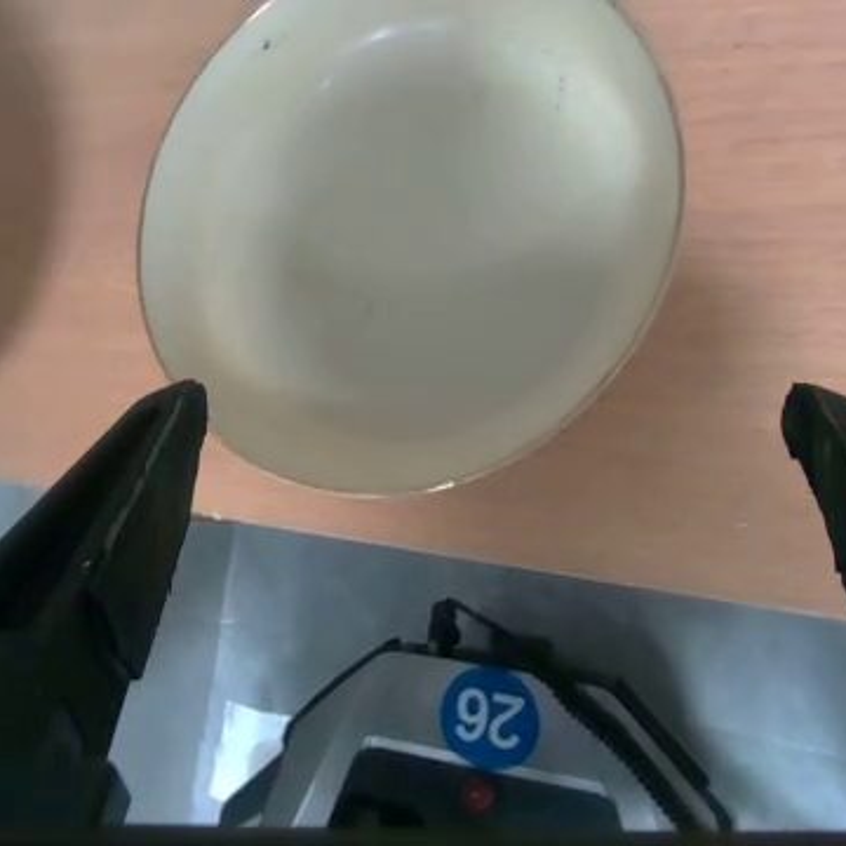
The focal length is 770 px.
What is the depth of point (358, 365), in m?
0.221
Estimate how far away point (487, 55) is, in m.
0.224
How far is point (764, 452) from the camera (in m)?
0.187
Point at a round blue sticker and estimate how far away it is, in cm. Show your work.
Location: (489, 717)
Edges: (489, 668), (489, 769)
Span in the image = 769 − 668 = 101 px
Physical span ≈ 9.9 cm
Distance from the camera = focal length × physical span ÷ span in the image = 770 × 9.9 ÷ 101 = 75.5 cm
